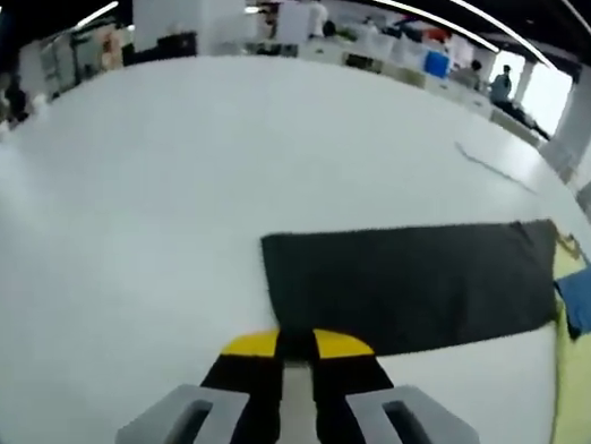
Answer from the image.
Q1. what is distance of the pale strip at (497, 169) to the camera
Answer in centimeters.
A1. Roughly 33.4 cm

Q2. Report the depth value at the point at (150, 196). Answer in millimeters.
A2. Roughly 212 mm

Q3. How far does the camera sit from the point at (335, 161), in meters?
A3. Roughly 0.267 m

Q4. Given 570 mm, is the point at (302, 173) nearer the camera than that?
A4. Yes

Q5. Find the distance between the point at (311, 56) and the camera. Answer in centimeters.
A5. Roughly 178.3 cm

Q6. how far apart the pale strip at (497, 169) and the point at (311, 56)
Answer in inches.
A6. Roughly 79.3 in

